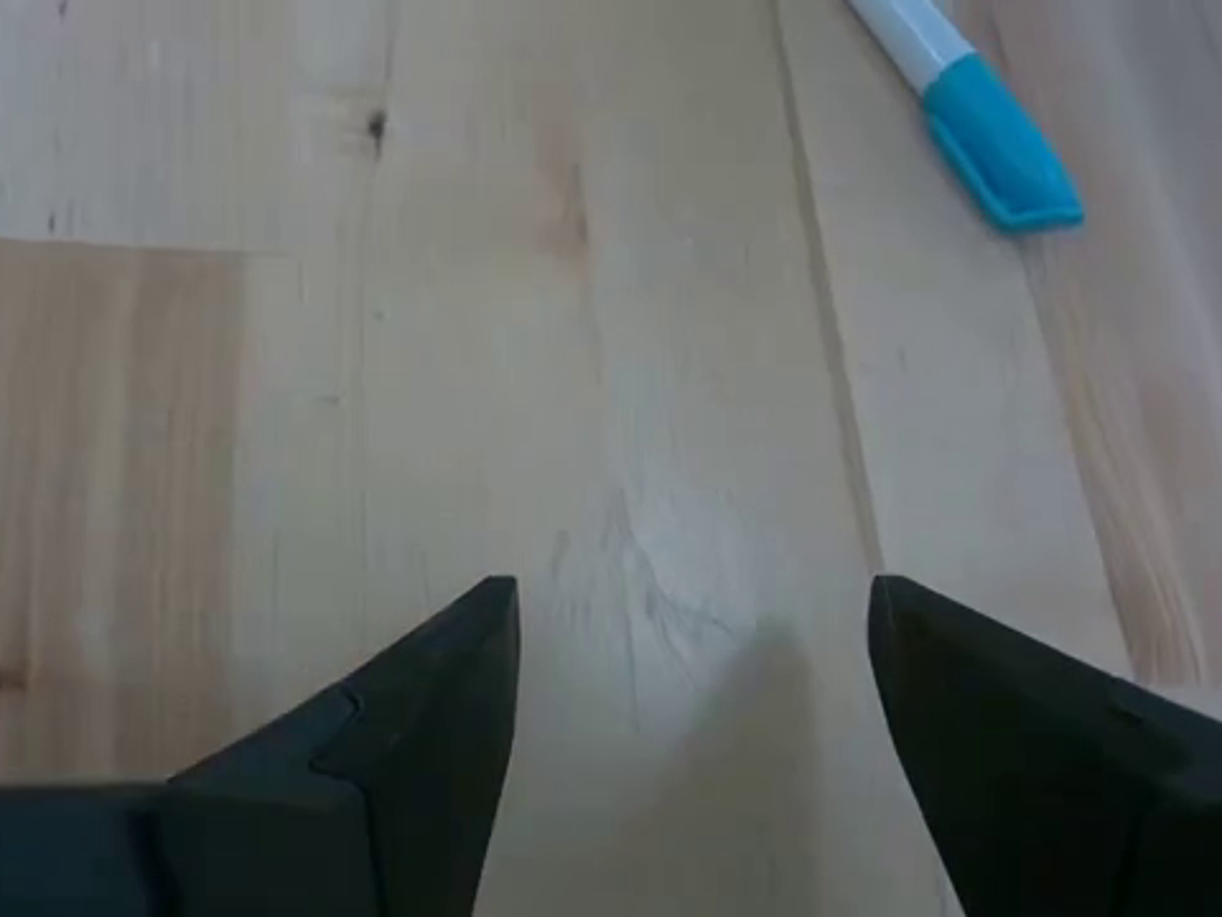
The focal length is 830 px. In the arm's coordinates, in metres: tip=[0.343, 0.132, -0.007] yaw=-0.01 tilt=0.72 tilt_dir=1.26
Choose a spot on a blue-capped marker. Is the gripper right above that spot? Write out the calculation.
Blue-capped marker: at (983, 131)
Spot straight below the gripper: (670, 615)
Error right in the picture ≈ 0.061 m
Error up in the picture ≈ 0.093 m
Picture right, in the arm's axes = (cos(yaw), sin(yaw)) = (cos(-0.01), sin(-0.01)) = (1.000, -0.010)
Picture up, in the arm's axes = (-sin(yaw), cos(yaw)) = (0.010, 1.000)
Move = error right · picture right + error up · picture up = 0.061 · (1.000, -0.010) + 0.093 · (0.010, 1.000) = (0.062, 0.092) m
New position = tip + move = (0.343, 0.132) + (0.062, 0.092) = (0.405, 0.224) m
Length of the move = √(0.062² + 0.092²) = 0.111 m
Lined up (within 0.02 m)? 0.111 ≥ 0.02, so no
